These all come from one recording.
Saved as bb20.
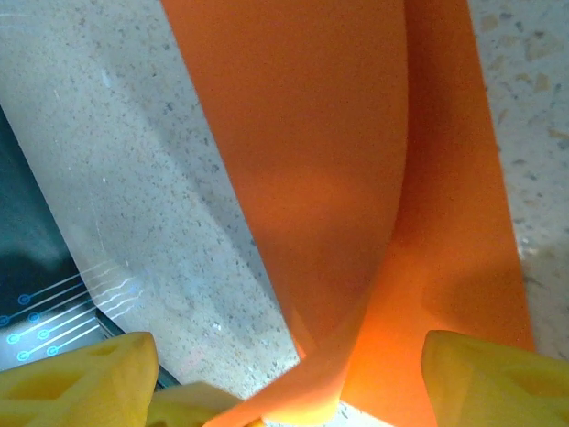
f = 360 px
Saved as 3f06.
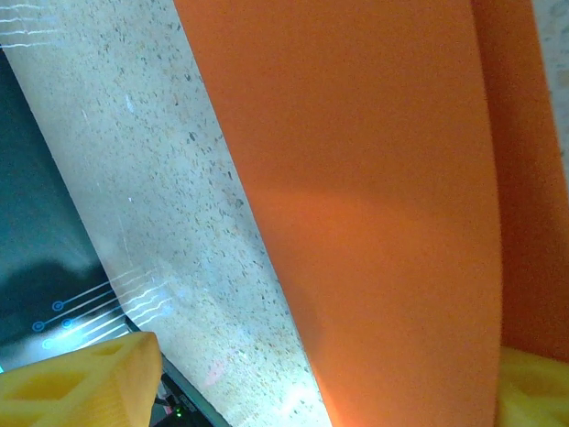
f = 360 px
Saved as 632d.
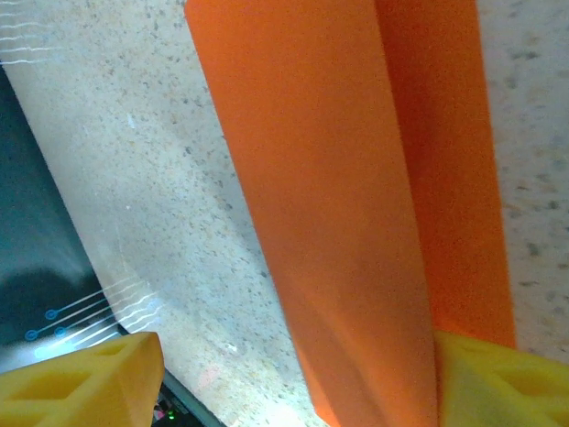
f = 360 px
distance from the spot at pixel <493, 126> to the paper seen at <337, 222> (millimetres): 52
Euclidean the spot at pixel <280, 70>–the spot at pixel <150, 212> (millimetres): 195
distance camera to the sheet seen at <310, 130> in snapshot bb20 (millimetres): 109
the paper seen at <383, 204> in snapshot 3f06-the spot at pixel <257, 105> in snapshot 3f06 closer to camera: paper seen at <383, 204> in snapshot 3f06
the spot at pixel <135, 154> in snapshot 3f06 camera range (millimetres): 234
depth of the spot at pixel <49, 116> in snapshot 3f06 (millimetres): 449
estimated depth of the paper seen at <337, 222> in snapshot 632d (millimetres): 114
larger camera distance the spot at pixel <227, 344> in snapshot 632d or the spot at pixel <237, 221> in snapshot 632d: spot at pixel <227, 344> in snapshot 632d
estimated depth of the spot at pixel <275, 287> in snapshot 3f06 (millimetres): 155
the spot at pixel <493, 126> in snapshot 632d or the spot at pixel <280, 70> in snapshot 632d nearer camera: spot at pixel <493, 126> in snapshot 632d
